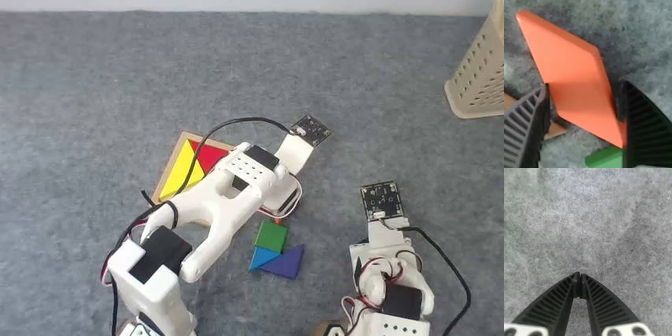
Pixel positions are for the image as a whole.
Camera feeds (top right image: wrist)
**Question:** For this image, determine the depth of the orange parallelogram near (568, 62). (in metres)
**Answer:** 0.107 m

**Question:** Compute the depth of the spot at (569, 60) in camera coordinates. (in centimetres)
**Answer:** 10.6 cm

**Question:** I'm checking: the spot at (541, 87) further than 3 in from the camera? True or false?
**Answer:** true

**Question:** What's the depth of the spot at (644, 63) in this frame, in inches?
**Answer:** 4.8 in

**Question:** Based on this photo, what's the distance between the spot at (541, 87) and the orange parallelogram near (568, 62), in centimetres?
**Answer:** 1.8 cm

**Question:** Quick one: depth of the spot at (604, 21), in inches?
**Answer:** 4.5 in

